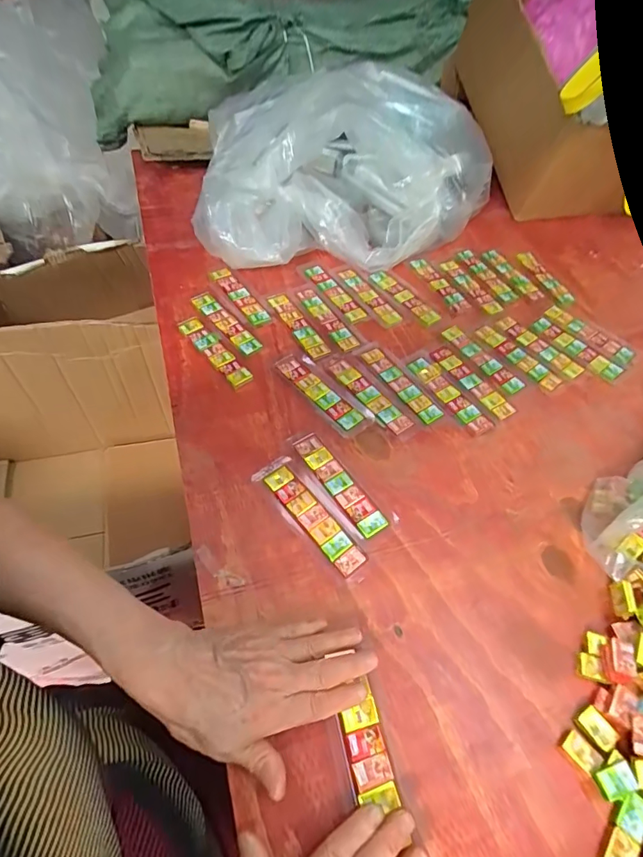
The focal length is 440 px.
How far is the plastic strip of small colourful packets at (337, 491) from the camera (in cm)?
42.9
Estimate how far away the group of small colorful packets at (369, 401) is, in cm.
49.4
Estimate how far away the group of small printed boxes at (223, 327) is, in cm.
54.7
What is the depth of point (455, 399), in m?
0.504
